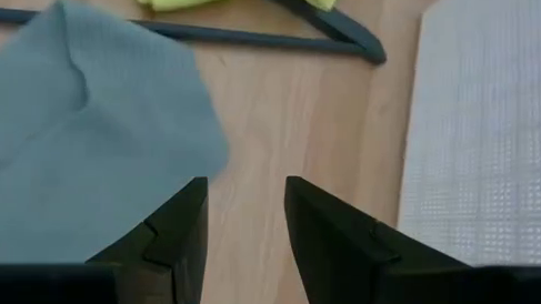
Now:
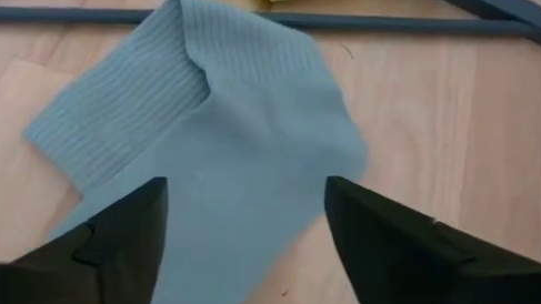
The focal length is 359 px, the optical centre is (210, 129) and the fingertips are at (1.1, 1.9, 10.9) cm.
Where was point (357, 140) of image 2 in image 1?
[221, 140]
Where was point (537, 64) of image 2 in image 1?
[364, 79]
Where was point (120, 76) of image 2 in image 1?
[1, 77]
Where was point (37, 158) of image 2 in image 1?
out of view
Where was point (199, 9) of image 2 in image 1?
[82, 19]
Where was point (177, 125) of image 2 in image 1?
[58, 126]
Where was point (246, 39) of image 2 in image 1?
[127, 49]
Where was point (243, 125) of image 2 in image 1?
[121, 127]
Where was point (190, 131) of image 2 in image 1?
[70, 131]
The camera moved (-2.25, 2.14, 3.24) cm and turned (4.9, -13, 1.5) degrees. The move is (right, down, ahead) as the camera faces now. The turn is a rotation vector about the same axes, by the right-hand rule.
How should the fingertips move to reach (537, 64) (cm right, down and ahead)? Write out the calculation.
Match in image 1: (364, 79)
Lens distortion: small
With the camera's turn undone = (364, 79) rotated by (-4.9, 13, -1.5) degrees = (470, 100)
Parallax in x = 470 − 537 = -67 px
Pixels from centre = 470 − 210 = 260 px
Depth = (focal length × move right − pixels from centre × move ahead) / parallax = (359 × (-2.25) − 260 × 3.24) / (-67) = (-807.75 − 842.4) / (-67) = -1650.15 / (-67) = 24.6 cm
Right of the camera ≈ 22.7 cm
Down from the camera ≈ -4.5 cm
Offset = (right, down, depth) − fingertips = (22.7, -4.5, 24.6) − (1.1, 1.9, 10.9) = (21.6, -6.4, 13.7) cm
Between the fingers? no
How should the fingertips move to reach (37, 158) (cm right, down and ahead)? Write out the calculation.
Match in image 1: out of view, so can't triangulate
Depth by eye ≈ 19.8 cm
Right of the camera = (x − centre x) × depth / focal length = (37 − 210) × 19.8 / 359 = -9.5 cm
Down from the camera = (y − centre y) × depth / focal length = (158 − 129) × 19.8 / 359 = 1.6 cm
Offset = (right, down, depth) − fingertips = (-9.5, 1.6, 19.8) − (1.1, 1.9, 10.9) = (-10.6, -0.3, 8.9) cm
Between the fingers? no
